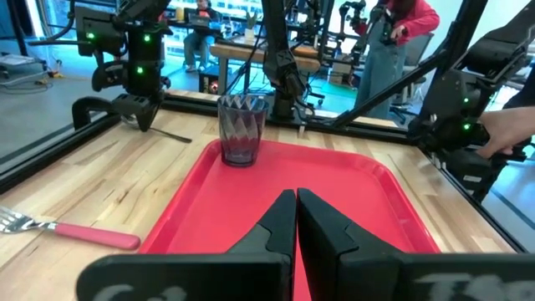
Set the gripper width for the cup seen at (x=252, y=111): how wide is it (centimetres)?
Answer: 7.5 cm.
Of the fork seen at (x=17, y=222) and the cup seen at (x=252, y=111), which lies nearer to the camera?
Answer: The fork.
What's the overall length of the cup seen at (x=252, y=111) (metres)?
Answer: 0.135 m.
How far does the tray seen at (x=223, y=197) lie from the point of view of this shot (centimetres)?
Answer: 41.3 cm.
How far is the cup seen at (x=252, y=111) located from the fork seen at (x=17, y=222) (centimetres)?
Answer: 33.3 cm.
